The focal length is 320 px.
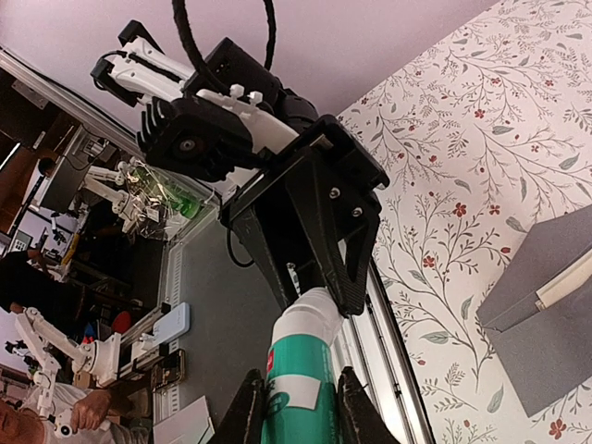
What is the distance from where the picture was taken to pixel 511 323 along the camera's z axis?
0.26 m

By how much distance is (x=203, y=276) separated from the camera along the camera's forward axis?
681 mm

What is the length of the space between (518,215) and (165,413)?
2.370 feet

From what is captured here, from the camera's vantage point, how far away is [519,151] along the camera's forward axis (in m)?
0.33

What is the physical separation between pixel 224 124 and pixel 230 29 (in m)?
0.50

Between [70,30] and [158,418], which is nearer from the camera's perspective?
[70,30]

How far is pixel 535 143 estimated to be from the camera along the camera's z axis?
1.045 ft

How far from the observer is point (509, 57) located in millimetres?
395

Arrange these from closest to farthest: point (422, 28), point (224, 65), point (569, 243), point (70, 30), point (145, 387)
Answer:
point (224, 65) → point (569, 243) → point (70, 30) → point (422, 28) → point (145, 387)

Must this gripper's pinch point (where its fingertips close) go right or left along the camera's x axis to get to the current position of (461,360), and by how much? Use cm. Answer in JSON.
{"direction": "right", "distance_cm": 17.0}

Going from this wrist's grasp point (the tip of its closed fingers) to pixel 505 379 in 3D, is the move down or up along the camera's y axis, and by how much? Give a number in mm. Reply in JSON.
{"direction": "down", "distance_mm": 105}

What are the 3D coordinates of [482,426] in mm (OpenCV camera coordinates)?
(182, 203, 227)

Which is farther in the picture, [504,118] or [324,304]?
[504,118]

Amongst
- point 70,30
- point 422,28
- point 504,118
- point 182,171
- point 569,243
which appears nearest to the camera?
point 182,171

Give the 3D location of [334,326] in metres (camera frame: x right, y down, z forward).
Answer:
(0.015, 0.044, 0.124)

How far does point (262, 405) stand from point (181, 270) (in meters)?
0.75

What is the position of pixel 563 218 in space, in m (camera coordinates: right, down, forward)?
(0.290, -0.002, 0.259)

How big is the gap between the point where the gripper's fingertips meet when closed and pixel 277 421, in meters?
0.03

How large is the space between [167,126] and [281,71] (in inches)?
21.17

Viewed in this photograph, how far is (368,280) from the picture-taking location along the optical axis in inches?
16.06

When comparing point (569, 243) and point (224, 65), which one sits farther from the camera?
point (569, 243)

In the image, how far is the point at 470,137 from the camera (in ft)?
1.29

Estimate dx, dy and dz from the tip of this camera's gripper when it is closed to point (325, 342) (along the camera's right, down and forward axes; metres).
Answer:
(0.009, -0.009, 0.012)

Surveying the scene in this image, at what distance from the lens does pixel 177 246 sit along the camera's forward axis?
2.799 feet

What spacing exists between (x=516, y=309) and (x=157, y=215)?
802mm

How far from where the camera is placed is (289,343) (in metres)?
0.10

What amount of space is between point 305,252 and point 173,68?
0.874 ft
